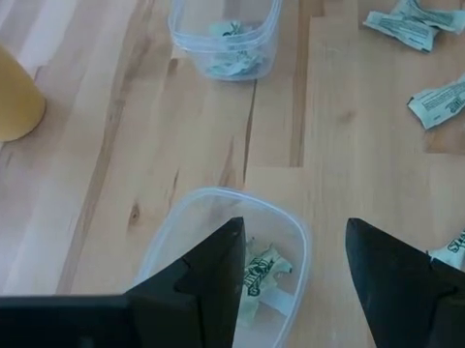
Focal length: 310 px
What's the approach-axis offset to the small pale green wrinkly packet at pixel (436, 104) from the fingertips? Use a full sentence. Answer: In the gripper's forward direction, the gap from the tips to the small pale green wrinkly packet at pixel (436, 104) measures 0.141 meters.
For alignment with the small pale green wrinkly packet at pixel (436, 104), how should the TCP move across and up or down in its own frame? Use a full sentence. Answer: In its own frame, the gripper should go toward the small pale green wrinkly packet at pixel (436, 104) by 0.115 meters right and 0.027 meters up.
